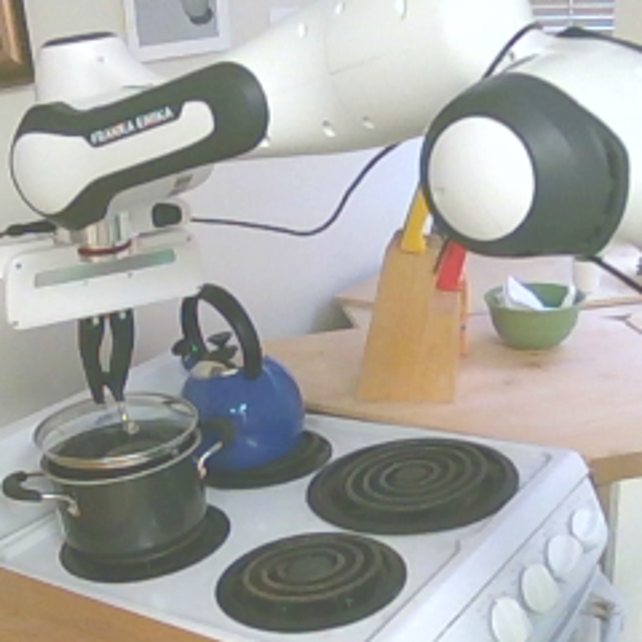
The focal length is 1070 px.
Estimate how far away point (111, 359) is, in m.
1.064
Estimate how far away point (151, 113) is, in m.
0.749
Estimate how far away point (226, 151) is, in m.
0.736
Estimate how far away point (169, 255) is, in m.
1.038
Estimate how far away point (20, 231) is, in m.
0.968
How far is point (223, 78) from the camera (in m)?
0.714
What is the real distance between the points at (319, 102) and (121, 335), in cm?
41.4
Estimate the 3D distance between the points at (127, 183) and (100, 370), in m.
0.309
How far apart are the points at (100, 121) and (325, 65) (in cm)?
18.0
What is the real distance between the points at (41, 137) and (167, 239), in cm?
22.4
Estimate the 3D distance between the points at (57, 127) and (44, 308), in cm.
23.5
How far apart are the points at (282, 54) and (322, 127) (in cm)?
5.3
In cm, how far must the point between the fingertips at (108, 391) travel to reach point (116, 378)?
2.2
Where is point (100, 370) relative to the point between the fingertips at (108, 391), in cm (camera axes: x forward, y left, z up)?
-2.8, 0.3, 2.0
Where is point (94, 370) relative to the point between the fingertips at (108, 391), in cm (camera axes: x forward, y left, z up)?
-3.1, 0.8, 2.0
